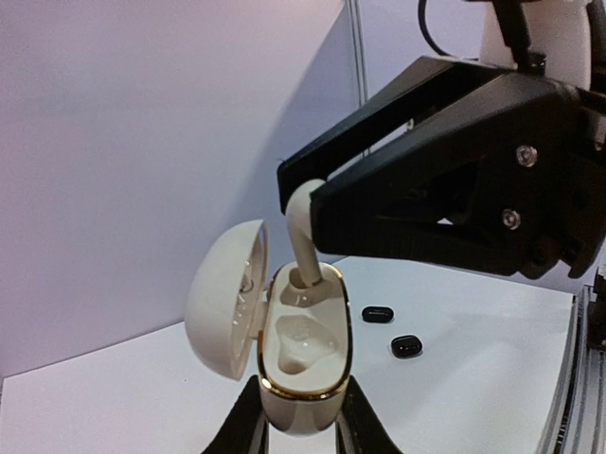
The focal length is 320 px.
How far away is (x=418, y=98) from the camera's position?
99 mm

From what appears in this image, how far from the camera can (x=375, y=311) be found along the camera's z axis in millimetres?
642

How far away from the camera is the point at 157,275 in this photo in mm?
644

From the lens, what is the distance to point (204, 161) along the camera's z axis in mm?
689

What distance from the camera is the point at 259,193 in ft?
2.64

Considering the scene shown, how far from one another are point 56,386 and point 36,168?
0.40 meters

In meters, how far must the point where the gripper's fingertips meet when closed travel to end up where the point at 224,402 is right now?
0.42

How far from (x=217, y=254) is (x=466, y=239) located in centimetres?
6.9

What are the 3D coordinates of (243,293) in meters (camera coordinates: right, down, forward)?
(-0.013, 0.016, 0.074)

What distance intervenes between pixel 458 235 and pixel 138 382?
56.8 centimetres

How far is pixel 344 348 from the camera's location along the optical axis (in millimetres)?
70

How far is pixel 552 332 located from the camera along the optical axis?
482 mm

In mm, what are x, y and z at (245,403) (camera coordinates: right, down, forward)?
(-14, 47, 75)

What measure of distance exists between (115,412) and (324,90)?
947mm

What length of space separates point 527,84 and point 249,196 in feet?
2.43

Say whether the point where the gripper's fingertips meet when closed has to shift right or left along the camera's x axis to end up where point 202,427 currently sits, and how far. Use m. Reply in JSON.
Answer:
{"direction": "left", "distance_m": 0.137}

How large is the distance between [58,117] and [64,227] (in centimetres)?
20.6

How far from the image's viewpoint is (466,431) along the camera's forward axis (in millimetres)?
324

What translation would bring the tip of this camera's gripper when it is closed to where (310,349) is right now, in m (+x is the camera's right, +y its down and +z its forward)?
(0.002, -0.024, -0.023)

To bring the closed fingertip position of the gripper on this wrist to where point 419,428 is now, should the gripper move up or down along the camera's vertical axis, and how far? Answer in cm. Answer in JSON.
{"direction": "down", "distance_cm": 22.0}

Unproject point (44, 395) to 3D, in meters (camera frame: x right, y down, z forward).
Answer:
(-0.453, 0.306, 0.389)

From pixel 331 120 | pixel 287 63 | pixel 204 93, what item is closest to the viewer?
pixel 204 93

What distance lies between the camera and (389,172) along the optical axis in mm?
72

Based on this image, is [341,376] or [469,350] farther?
[469,350]

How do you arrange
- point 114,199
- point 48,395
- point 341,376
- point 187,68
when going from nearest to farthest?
point 341,376, point 48,395, point 114,199, point 187,68

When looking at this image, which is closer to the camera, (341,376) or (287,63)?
(341,376)
